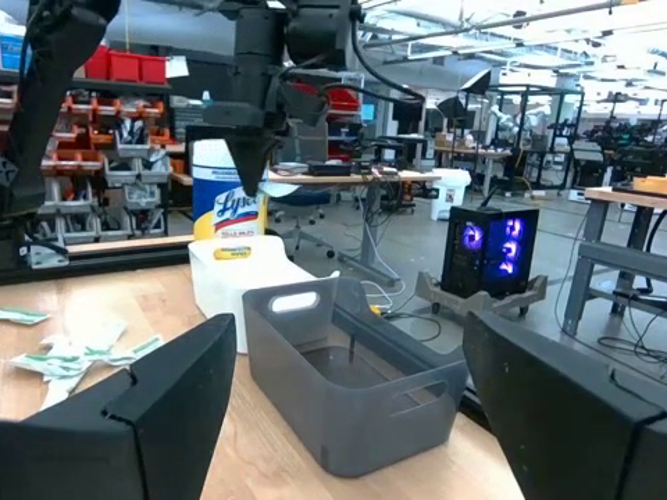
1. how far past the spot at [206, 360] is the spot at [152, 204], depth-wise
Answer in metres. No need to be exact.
~2.2 m.
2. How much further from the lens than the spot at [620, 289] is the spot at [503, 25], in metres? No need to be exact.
~2.3 m.
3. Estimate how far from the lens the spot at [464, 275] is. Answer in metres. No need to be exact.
~2.5 m.
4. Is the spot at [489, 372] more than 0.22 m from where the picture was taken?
No.
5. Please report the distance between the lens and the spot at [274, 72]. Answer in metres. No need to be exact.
~0.5 m.
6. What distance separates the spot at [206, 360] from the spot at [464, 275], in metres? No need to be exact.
~2.6 m.
